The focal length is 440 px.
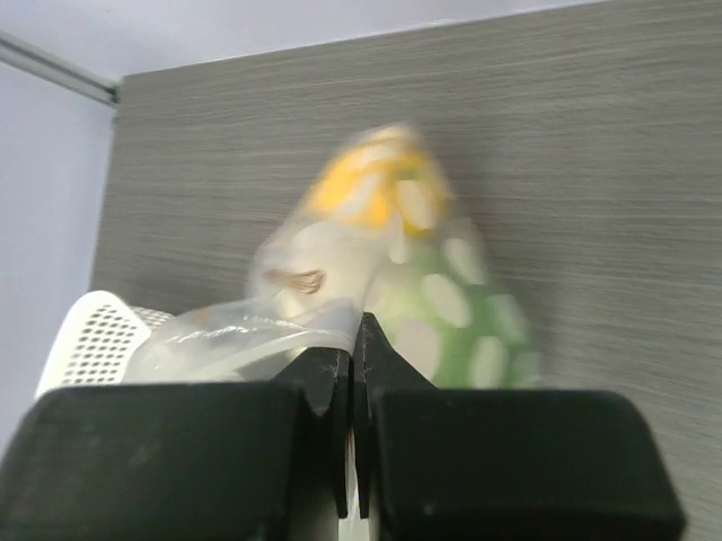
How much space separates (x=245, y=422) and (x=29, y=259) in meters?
0.728

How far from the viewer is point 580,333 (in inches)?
12.25

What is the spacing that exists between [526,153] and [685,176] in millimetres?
104

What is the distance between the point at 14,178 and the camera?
577 mm

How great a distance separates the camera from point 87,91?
0.630 m

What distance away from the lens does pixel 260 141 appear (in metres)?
0.474

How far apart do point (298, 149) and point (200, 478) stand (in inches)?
17.44

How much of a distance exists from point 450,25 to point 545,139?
0.135 metres

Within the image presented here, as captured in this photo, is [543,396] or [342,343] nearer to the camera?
[543,396]

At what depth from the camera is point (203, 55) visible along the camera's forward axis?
514mm

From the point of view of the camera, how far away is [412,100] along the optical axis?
0.389 meters

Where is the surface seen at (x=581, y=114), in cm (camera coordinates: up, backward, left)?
(11.4, -32.2, -16.1)

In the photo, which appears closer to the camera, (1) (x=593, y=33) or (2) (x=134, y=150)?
(1) (x=593, y=33)

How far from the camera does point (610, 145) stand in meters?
0.311

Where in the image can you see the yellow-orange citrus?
[367,186]

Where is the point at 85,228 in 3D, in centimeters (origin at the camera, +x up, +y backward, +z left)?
(6.2, -65.5, 41.5)

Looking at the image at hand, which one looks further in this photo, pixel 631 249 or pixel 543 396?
pixel 631 249

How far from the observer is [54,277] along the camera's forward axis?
63.4 centimetres
